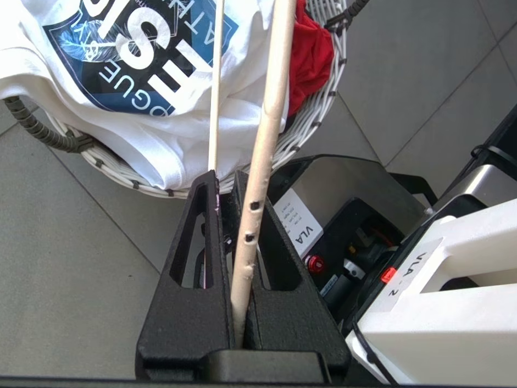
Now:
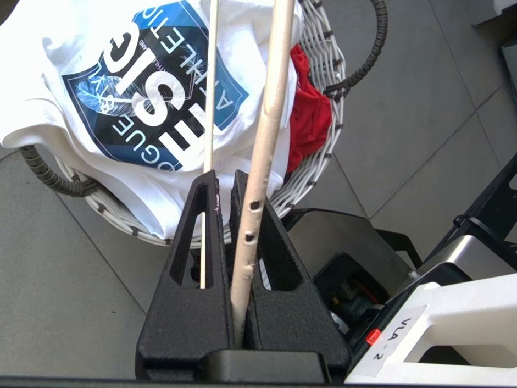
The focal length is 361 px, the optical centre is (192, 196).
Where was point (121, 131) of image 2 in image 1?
[108, 78]
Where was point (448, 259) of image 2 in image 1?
[465, 190]
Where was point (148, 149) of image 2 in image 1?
[138, 94]
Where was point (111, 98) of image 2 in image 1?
[95, 44]
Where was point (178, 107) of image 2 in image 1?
[164, 46]
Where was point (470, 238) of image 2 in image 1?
[489, 167]
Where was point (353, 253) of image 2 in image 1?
[367, 197]
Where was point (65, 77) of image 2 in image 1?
[46, 28]
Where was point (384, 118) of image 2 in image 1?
[396, 59]
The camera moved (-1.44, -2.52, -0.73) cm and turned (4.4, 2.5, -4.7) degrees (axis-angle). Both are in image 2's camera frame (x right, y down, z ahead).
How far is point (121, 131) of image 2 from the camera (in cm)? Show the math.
In image 1: (108, 78)
Lens distortion: small
With the camera's turn undone = (108, 78) rotated by (-4.4, -2.5, 4.7) degrees = (102, 100)
Shift in y = 100 - 131 = -31 px
Pixels from centre = 100 - 196 = -96 px
Depth = (focal length * move down - pixels from centre * move ahead) / shift = (361 * (-2.52) - (-96) * (-0.73)) / (-31) = (-909.72 - 70.08) / (-31) = -979.8 / (-31) = 31.6 cm
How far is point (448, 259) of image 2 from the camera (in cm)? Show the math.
In image 1: (465, 190)
Lens distortion: small
With the camera's turn undone = (465, 190) rotated by (-4.4, -2.5, 4.7) degrees = (441, 239)
Shift in y = 239 - 259 = -20 px
Pixels from centre = 239 - 196 = 43 px
Depth = (focal length * move down - pixels from centre * move ahead) / shift = (361 * (-2.52) - 43 * (-0.73)) / (-20) = (-909.72 - (-31.39)) / (-20) = -878.33 / (-20) = 43.9 cm
